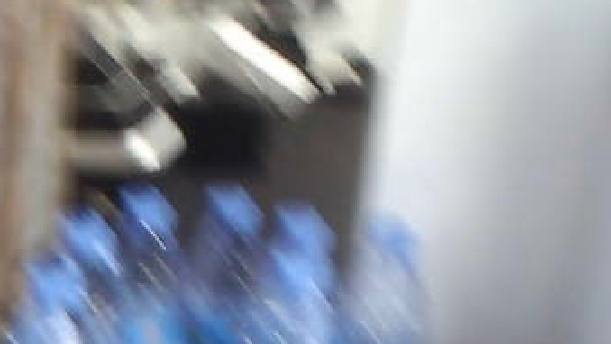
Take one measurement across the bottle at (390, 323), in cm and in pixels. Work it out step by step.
Actual span ≈ 6.9 cm
Endpoints: (339, 323), (426, 323)
Span in the image = 426 - 339 = 87 px
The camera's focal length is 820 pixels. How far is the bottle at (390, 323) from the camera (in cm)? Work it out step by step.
Depth = focal length · actual span / span in the image = 820 · 6.9 / 87 = 65.0 cm
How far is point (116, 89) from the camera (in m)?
3.29
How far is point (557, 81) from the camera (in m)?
0.62
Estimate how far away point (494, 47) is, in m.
0.62
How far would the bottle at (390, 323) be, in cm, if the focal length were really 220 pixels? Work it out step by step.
Depth = focal length · actual span / span in the image = 220 · 6.9 / 87 = 17.4 cm
